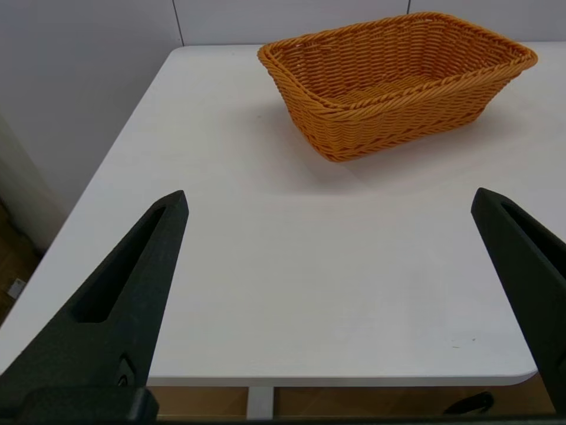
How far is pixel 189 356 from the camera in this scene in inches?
11.22

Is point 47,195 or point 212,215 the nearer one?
point 212,215

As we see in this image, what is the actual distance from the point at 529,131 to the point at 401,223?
253mm

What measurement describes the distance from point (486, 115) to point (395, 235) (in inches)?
10.70

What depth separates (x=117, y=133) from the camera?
846mm

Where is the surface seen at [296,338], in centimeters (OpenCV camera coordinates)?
(1.1, 9.7, 29.1)

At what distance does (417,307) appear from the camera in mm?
303

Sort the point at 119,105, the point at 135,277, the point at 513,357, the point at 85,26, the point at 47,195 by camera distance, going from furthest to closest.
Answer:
1. the point at 47,195
2. the point at 119,105
3. the point at 85,26
4. the point at 513,357
5. the point at 135,277

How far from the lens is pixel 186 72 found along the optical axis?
61.3cm

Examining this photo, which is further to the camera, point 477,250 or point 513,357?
point 477,250

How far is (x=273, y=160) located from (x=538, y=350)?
38.1 centimetres

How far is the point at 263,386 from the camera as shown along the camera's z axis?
10.89 inches

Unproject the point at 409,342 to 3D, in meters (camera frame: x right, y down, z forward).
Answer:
(0.097, 0.099, 0.283)

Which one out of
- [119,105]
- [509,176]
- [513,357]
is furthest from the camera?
[119,105]

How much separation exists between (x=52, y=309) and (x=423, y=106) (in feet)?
1.31

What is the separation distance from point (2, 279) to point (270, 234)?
1187mm

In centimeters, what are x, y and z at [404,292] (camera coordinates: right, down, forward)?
(10.2, 6.7, 31.3)

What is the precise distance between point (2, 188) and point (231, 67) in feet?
2.81

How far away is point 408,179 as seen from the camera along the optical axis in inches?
16.34

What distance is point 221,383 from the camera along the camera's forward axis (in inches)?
10.90

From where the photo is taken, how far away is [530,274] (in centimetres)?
8.8

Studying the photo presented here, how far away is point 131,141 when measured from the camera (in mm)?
485
